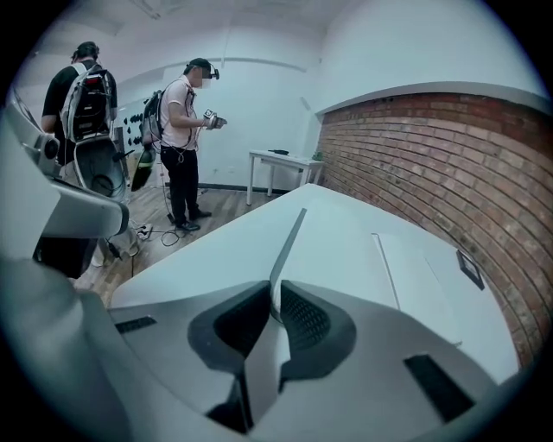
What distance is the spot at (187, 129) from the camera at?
That's 31 in.
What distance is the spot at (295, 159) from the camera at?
That's 48 in.
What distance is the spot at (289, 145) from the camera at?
That's 74 in.
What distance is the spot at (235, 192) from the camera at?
That's 85 in.
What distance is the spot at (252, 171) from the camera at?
That's 63 in.
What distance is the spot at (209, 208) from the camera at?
That's 64 in.
